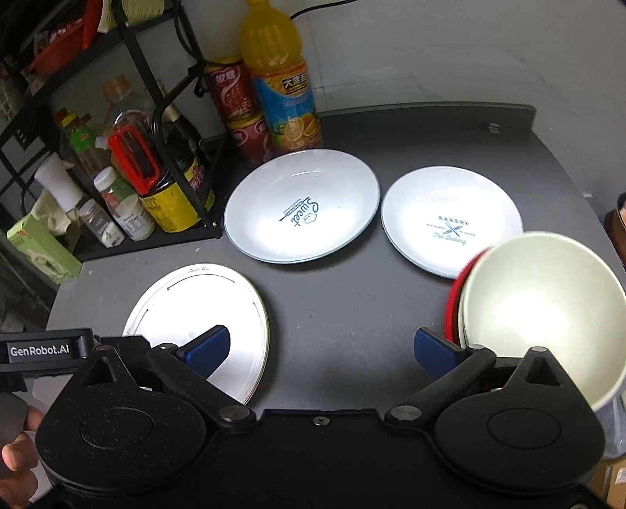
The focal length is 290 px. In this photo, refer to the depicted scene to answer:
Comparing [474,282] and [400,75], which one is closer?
[474,282]

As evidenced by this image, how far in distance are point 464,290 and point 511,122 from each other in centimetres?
43.8

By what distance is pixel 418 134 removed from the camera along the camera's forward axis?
0.437 meters

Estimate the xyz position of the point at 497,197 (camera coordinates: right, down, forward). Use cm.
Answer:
(21.6, -7.5, 30.4)

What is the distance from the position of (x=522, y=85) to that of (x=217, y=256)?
58.7cm

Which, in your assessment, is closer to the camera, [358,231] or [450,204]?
[358,231]

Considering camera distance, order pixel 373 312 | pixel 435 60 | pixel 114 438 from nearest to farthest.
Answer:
pixel 114 438
pixel 373 312
pixel 435 60

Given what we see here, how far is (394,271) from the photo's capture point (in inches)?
11.97

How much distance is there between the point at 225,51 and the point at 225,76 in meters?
0.064

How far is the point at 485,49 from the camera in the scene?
1.051 feet

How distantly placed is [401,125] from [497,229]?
253 mm

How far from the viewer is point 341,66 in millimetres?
372

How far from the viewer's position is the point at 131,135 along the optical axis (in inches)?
10.27

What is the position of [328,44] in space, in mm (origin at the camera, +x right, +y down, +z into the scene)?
(9, -315, 342)

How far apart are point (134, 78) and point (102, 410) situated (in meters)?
0.512

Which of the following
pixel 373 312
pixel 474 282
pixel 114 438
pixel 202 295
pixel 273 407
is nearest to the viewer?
pixel 114 438

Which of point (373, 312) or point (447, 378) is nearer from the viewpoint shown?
point (447, 378)

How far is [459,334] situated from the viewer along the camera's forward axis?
6.87 inches

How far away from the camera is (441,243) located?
0.306 meters

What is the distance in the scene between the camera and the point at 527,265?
195mm

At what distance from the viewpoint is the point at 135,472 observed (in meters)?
0.031

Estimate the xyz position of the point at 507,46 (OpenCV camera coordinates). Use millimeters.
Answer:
(305, -348, 303)

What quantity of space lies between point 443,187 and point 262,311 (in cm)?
26.4
